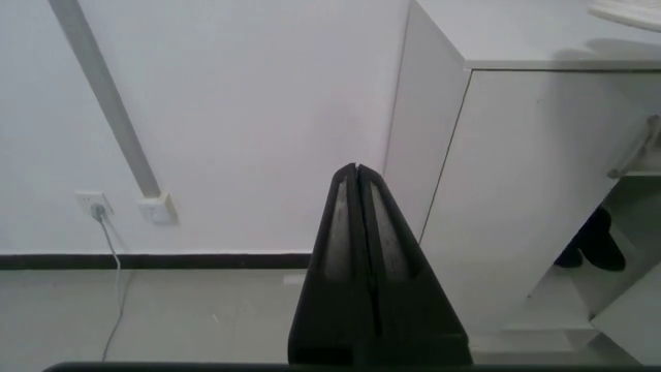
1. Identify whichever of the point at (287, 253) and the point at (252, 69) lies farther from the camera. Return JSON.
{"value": "point at (287, 253)"}
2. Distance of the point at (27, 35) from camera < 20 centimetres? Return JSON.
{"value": false}
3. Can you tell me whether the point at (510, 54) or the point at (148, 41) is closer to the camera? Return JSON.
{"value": "point at (510, 54)"}
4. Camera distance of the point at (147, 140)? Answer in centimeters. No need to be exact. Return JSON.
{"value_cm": 74}
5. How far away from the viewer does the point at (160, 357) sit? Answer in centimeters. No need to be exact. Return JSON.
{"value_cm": 84}
